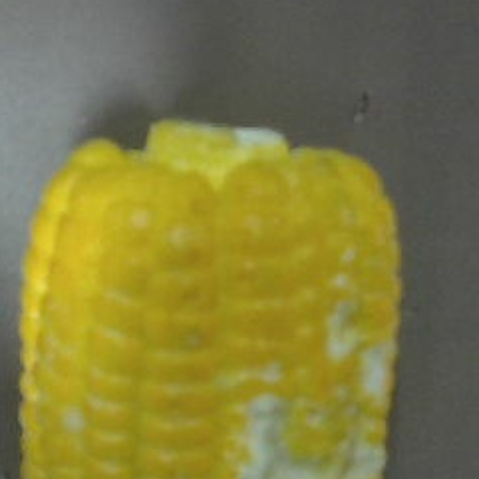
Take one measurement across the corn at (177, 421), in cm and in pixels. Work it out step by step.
True size ≈ 4.9 cm
Opposite edges: (20, 418), (384, 425)
Apparent size = sqrt((384 - 20)^2 + (425 - 418)^2) = 364 px
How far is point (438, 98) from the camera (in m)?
0.15
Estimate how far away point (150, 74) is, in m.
0.15
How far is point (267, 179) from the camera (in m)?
0.12
